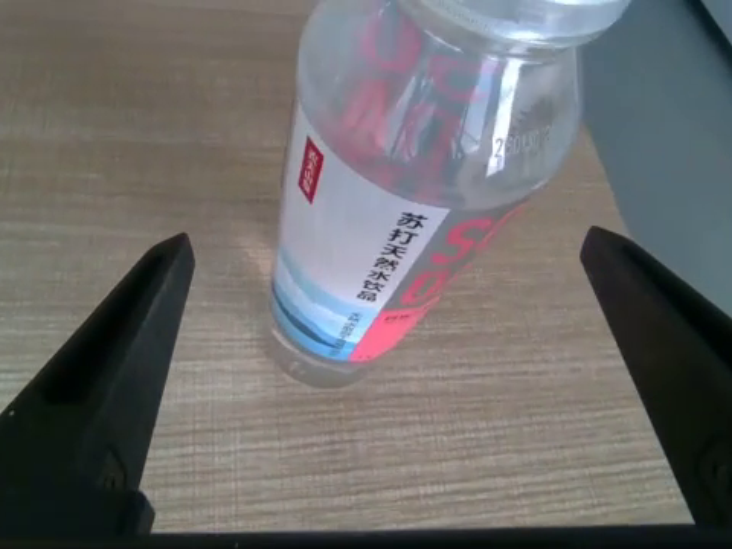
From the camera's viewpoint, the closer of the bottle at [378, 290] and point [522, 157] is point [522, 157].
